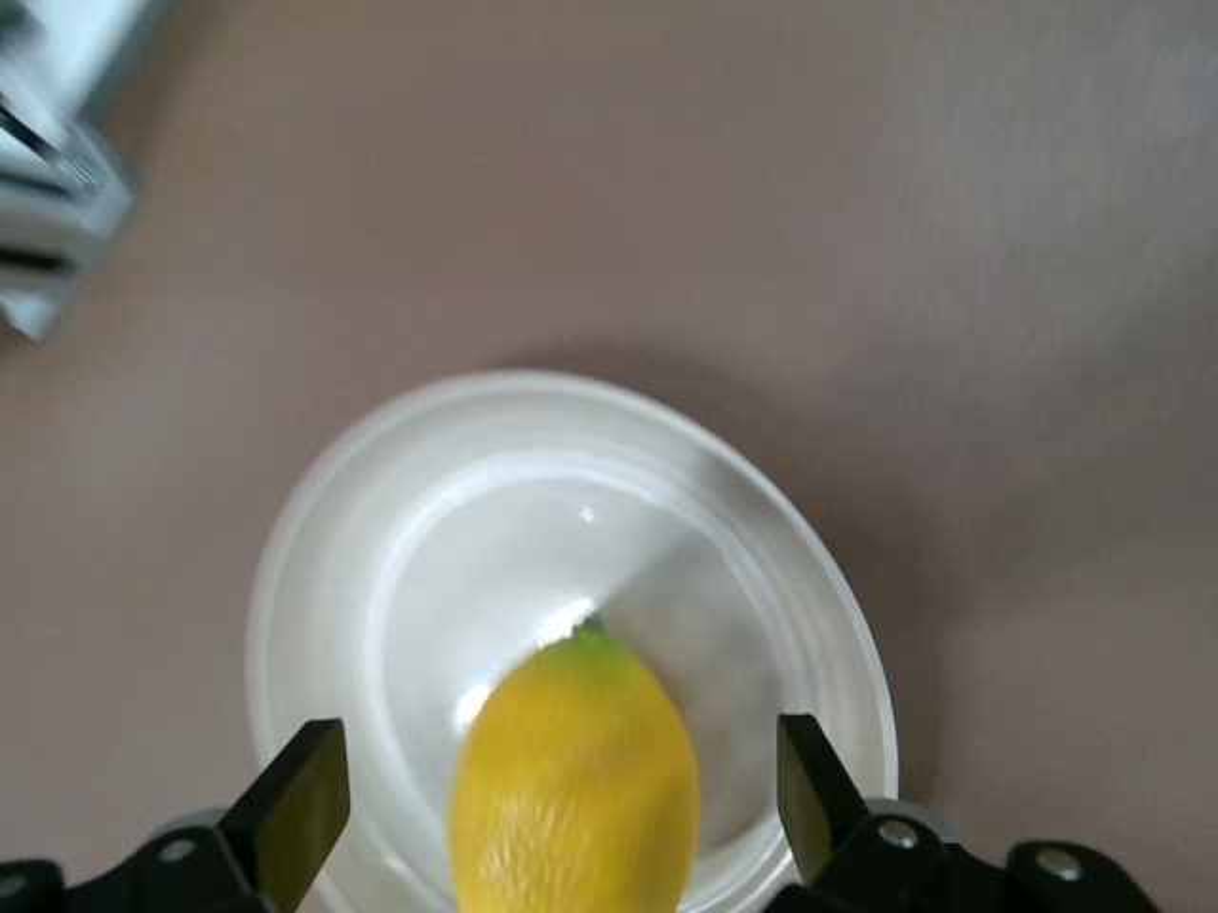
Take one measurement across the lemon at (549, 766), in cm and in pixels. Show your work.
Physical span ≈ 5.8 cm
Edge pixels: (459, 766), (695, 766)
Span in pixels = 695 − 459 = 236 px
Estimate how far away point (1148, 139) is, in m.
0.163
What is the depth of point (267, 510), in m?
0.255
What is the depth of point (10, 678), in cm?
31.2
